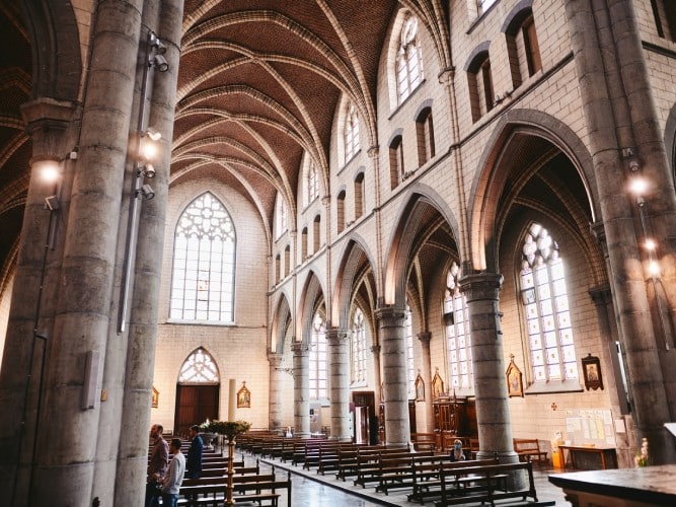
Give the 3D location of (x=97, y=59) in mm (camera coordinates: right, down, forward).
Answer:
(-2986, -2412, 6566)

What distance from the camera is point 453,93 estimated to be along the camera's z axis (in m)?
13.3

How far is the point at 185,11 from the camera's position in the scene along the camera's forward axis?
15469 mm

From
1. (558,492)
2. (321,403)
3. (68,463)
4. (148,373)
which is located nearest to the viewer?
(68,463)

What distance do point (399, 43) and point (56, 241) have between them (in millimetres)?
13908

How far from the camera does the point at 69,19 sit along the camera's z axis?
6675 millimetres

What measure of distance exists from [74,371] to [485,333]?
842cm

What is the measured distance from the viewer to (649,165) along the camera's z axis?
7.85 meters

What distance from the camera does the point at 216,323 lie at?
2690 centimetres

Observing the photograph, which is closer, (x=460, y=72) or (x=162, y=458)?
(x=162, y=458)

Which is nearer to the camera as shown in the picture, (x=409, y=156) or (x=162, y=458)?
(x=162, y=458)

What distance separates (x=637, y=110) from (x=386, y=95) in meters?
10.1

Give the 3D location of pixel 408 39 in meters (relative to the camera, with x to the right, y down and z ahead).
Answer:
(2.21, -6.68, 16.56)

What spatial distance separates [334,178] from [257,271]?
31.5 ft

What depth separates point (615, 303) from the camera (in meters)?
8.00

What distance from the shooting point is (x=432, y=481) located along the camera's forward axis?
11530 millimetres

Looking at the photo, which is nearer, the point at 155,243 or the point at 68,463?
the point at 68,463

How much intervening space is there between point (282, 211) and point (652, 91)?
21.6 m

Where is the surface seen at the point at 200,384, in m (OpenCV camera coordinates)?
(-6.79, 6.46, 26.07)

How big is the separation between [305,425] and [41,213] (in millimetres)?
18576

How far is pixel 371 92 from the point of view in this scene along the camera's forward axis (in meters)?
18.1

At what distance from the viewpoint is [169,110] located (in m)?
7.48

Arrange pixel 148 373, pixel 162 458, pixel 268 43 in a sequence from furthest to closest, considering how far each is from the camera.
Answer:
pixel 268 43, pixel 162 458, pixel 148 373
